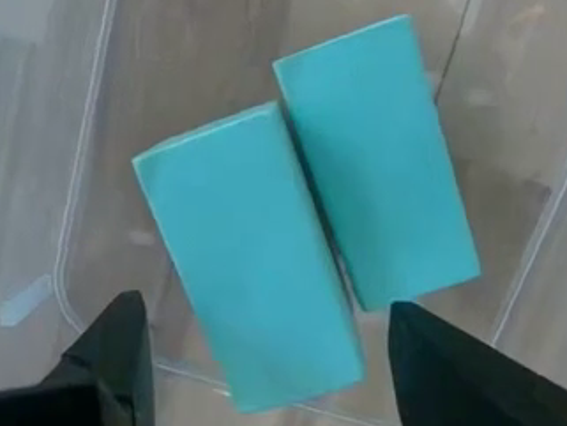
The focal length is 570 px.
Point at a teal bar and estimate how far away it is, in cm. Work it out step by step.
Location: (219, 174)
Opposite edges: (203, 128), (303, 400)
Size in the image = √((303 − 203)² + (400 − 128)²) = 290 px
Physical size ≈ 5.9 cm
Distance from the camera = focal length × physical size ÷ size in the image = 570 × 5.9 ÷ 290 = 11.6 cm
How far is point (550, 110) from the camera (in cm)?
13.5
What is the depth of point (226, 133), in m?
0.106
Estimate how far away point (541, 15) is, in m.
0.129
